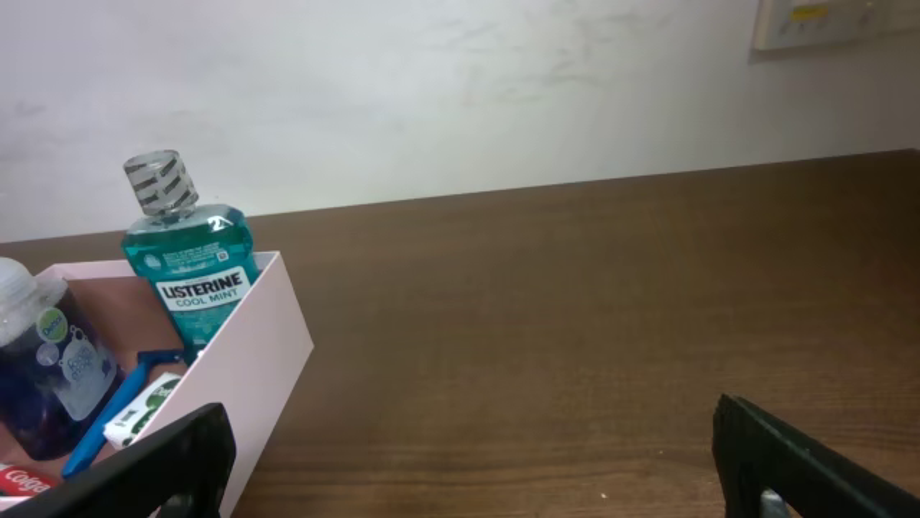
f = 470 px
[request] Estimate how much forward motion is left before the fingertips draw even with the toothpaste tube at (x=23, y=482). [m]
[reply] 0.118 meters
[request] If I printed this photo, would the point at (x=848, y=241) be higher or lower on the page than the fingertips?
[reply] Higher
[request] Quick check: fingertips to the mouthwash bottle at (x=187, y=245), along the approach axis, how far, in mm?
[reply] 202 millimeters
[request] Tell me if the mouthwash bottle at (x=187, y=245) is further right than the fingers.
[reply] No
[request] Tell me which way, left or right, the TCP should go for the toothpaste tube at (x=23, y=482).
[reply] Left
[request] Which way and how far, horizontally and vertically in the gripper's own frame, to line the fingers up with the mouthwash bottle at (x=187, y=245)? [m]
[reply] Left by 0.174 meters, down by 0.046 meters
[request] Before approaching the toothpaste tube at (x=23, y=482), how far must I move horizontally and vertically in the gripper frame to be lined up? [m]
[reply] Left by 0.252 meters, down by 0.160 meters
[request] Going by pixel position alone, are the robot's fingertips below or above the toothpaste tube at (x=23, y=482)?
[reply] Above
